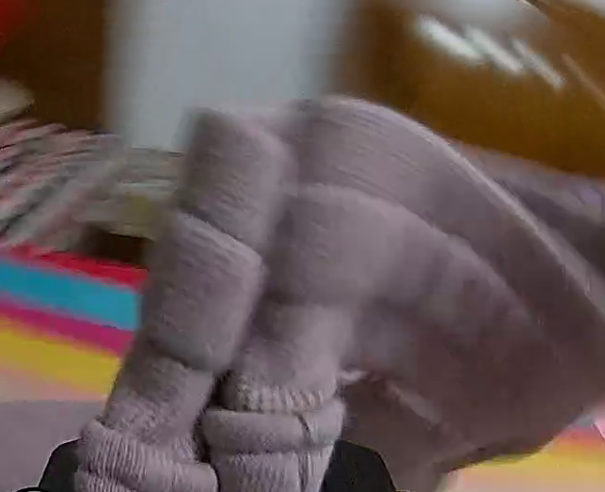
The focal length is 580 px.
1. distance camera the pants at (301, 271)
It's 8 cm away.
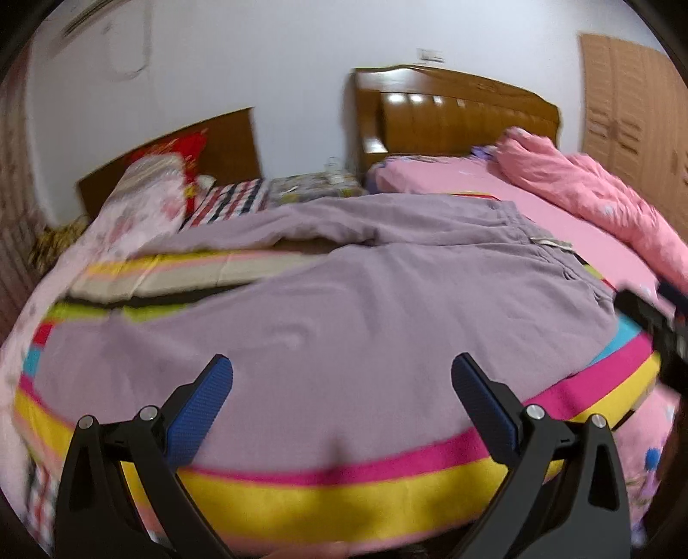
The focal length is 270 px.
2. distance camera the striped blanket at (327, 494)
It's 14 cm away.
